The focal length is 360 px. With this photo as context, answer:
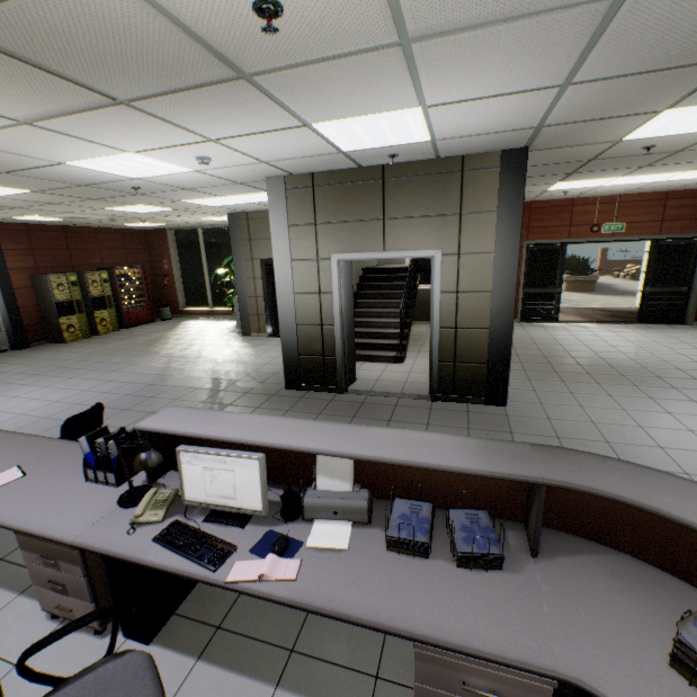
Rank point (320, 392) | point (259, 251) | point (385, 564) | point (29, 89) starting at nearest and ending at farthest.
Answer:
point (385, 564) < point (29, 89) < point (320, 392) < point (259, 251)

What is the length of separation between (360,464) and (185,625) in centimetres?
152

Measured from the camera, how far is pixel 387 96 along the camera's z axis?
2668 millimetres

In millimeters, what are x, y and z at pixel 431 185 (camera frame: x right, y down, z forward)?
(1072, -2097, 4667)

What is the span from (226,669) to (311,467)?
1.16m

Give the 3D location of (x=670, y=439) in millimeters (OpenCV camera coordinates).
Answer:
(3651, 1037, 4092)

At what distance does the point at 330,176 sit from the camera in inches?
197

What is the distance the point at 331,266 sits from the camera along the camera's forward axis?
208 inches

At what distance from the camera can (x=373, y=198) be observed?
16.1 feet

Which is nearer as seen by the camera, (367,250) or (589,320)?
(367,250)

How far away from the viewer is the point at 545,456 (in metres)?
1.76

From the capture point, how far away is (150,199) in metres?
6.79

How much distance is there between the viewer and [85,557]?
203 cm

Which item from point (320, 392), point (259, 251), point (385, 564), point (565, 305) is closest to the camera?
point (385, 564)

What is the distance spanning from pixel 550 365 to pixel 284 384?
16.1ft

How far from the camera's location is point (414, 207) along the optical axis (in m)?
4.80

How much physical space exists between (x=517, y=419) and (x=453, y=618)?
3740 millimetres

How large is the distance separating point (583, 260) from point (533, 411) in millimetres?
20774

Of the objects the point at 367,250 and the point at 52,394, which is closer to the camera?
the point at 367,250

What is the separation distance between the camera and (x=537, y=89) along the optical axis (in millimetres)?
2693

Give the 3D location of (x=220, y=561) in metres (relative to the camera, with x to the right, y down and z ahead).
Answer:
(-0.62, 1.03, 1.72)

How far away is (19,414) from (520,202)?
7745mm
